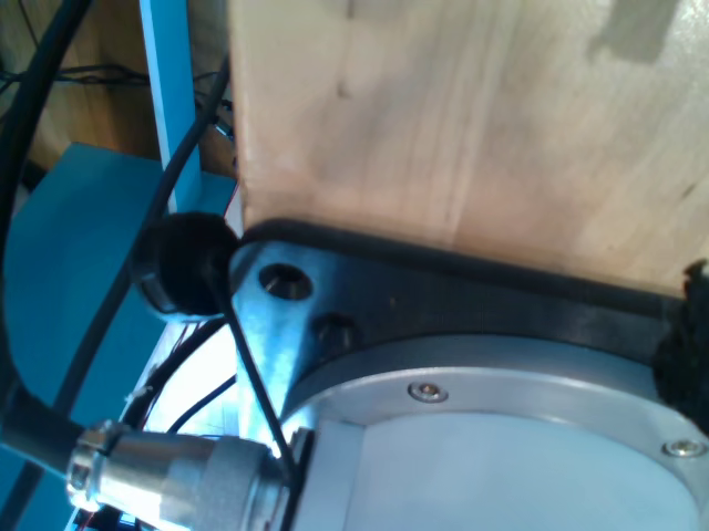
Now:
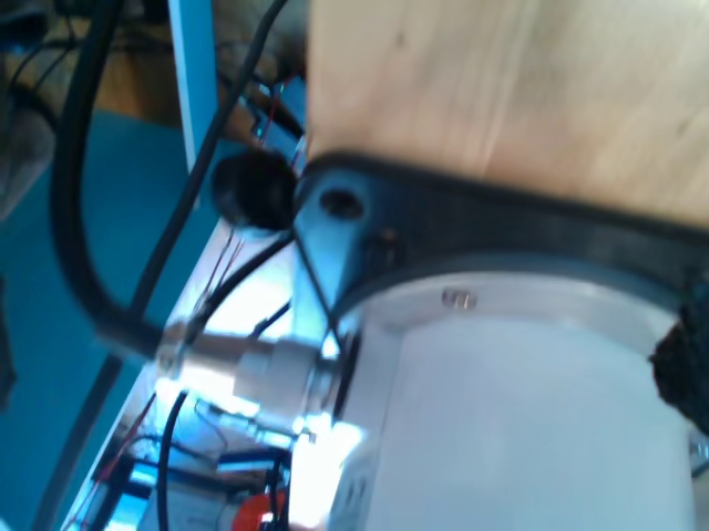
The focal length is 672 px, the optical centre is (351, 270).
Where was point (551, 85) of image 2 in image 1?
[526, 143]
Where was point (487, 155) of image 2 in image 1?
[455, 221]
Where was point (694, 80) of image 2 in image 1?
[702, 135]
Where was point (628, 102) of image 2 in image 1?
[621, 161]
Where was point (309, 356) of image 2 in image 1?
[252, 463]
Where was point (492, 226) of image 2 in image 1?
[463, 303]
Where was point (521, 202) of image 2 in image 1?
[496, 277]
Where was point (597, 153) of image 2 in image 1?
[585, 220]
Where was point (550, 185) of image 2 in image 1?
[530, 255]
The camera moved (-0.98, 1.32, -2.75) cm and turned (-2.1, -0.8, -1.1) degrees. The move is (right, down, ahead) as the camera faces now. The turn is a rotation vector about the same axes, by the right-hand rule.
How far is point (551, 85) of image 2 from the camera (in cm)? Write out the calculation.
In image 1: (526, 143)
Lens distortion: small
Without the rotation = (526, 143) rotated by (2.1, 0.8, 1.1) degrees = (540, 120)
Parallax in y = 120 − 85 = 35 px
Pixels from centre = 120 − 270 = -150 px
Depth = (focal length × move down − pixels from centre × move ahead) ÷ parallax = (672 × 1.32 − (-150) × (-2.75)) ÷ 35 = (887.04 − 412.5) ÷ 35 = 474.54 ÷ 35 = 13.6 cm
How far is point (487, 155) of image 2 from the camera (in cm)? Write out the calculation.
In image 1: (455, 221)
Lens distortion: small
Without the rotation = (455, 221) rotated by (2.1, 0.8, 1.1) degrees = (466, 198)
Parallax in y = 198 − 155 = 43 px
Pixels from centre = 198 − 270 = -72 px
Depth = (focal length × move down − pixels from centre × move ahead) ÷ parallax = (672 × 1.32 − (-72) × (-2.75)) ÷ 43 = (887.04 − 198) ÷ 43 = 689.04 ÷ 43 = 16.0 cm
